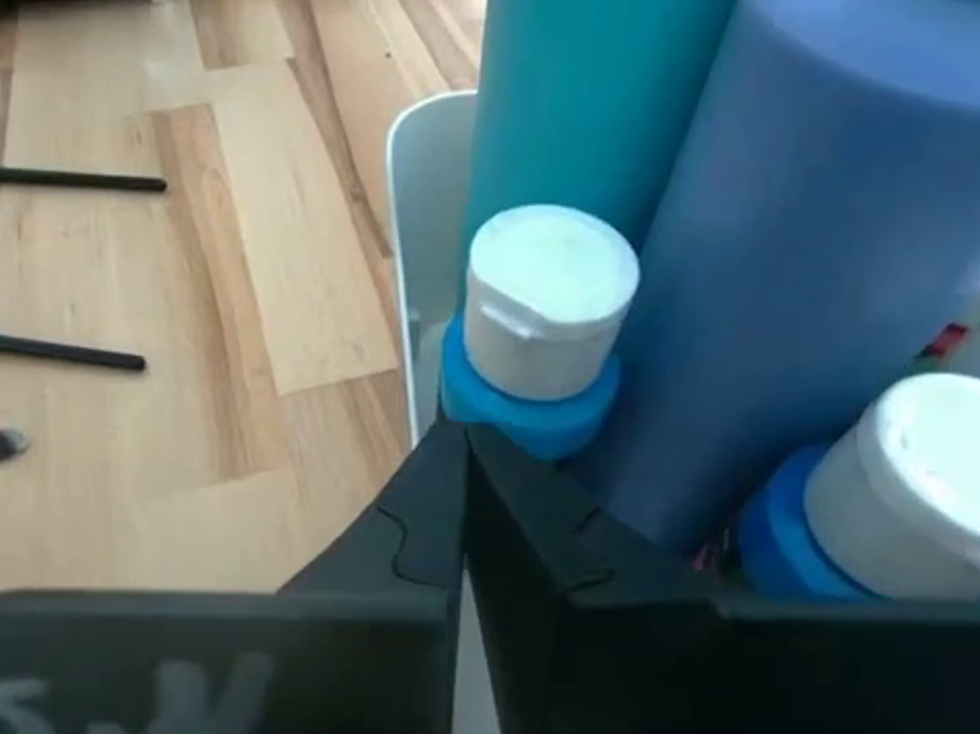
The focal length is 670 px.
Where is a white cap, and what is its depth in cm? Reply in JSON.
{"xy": [551, 262], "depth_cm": 10.8}
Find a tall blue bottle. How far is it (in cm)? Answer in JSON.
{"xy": [872, 179], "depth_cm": 7.9}
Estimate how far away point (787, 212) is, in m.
0.086
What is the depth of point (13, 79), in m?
0.326
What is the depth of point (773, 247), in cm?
9.0
